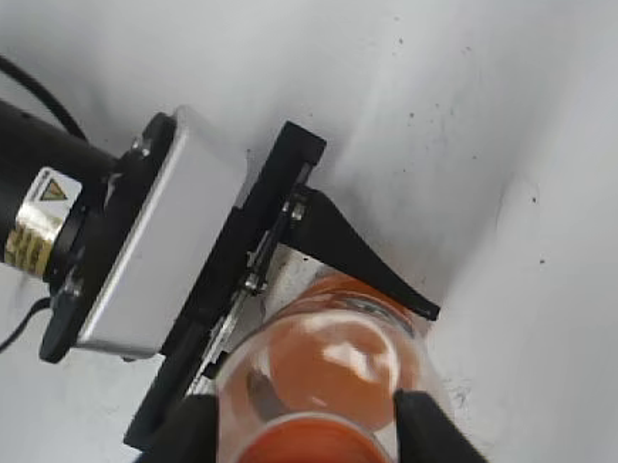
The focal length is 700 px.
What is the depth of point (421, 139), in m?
0.328
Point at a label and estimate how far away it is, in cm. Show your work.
Pixel: (51, 195)
Opposite edges: (19, 267), (61, 174)
Apparent size = √((61 - 19)² + (267 - 174)²) = 102 px
Real size ≈ 3.9 cm
Depth = focal length × real size / apparent size = 700 × 3.9 / 102 = 26.8 cm
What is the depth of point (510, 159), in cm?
32.4
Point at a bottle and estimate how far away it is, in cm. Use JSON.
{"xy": [307, 440], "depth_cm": 11.1}
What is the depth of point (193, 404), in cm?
11.2
